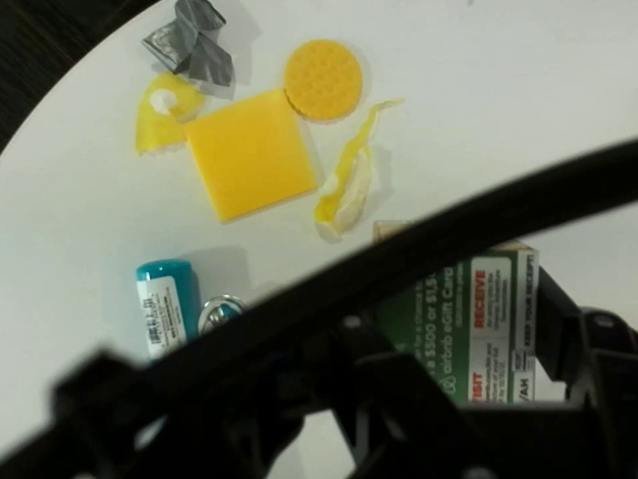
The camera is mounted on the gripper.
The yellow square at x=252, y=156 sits 0.300 m from the camera.
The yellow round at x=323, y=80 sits 0.297 m from the camera.
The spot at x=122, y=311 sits 0.314 m from the camera.
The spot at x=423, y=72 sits 0.297 m from the camera.
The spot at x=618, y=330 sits 0.115 m from the camera.
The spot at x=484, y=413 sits 0.090 m from the camera.
